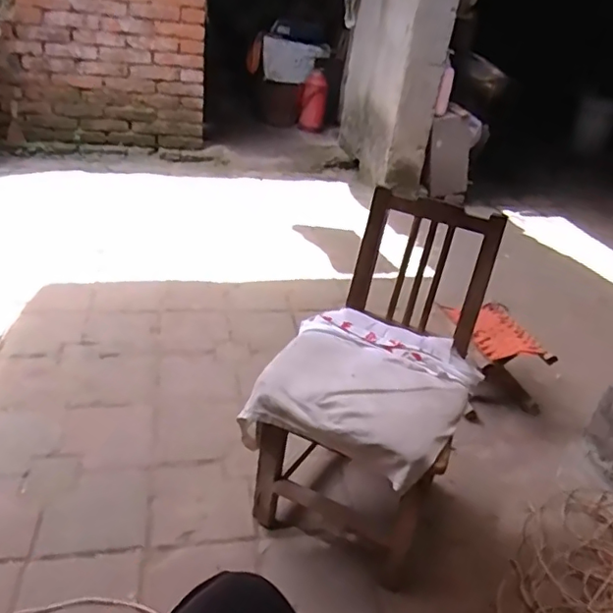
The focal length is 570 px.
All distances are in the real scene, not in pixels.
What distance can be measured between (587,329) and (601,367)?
0.562 ft

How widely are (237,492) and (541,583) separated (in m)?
0.622

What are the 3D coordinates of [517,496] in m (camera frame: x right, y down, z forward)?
(0.469, 0.423, 1.260)

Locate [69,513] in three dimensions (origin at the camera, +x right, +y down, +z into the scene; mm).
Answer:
(-459, 400, 1096)

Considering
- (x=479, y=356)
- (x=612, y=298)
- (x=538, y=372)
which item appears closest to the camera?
(x=479, y=356)

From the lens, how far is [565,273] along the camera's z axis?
99.65 inches

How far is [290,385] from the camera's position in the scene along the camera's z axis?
0.984 m

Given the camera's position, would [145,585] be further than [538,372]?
No

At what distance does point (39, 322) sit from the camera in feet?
5.226

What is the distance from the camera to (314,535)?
1113 millimetres

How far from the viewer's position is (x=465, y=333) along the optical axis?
3.698 feet

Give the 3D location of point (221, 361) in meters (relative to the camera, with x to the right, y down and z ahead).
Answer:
(-0.239, 0.154, 1.595)

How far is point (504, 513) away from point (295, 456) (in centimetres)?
48.3

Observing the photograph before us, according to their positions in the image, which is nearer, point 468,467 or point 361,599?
point 361,599

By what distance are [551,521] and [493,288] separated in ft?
5.419

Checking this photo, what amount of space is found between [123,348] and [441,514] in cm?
96.3

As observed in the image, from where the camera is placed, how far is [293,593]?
1.037 m

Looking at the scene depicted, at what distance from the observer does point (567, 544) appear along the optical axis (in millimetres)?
1175

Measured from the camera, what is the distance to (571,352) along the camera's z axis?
249.5 centimetres

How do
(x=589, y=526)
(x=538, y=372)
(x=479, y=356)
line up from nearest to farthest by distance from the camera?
1. (x=589, y=526)
2. (x=479, y=356)
3. (x=538, y=372)

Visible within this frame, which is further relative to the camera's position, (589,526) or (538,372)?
(538,372)

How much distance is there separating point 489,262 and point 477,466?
0.561 meters

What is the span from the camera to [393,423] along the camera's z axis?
3.010 feet
